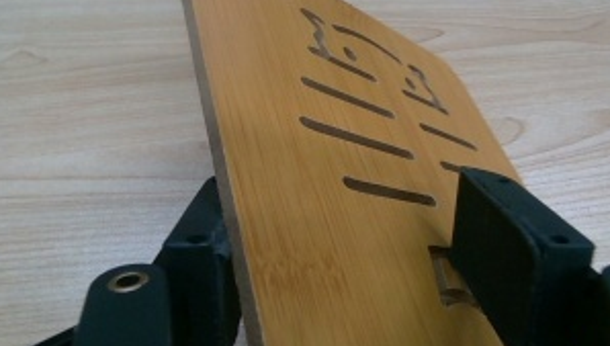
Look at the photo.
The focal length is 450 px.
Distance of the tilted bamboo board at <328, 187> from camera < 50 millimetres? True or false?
false
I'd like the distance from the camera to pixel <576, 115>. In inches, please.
7.9 inches
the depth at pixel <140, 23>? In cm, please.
21.5 centimetres
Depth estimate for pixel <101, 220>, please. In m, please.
0.159 metres
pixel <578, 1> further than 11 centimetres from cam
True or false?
true
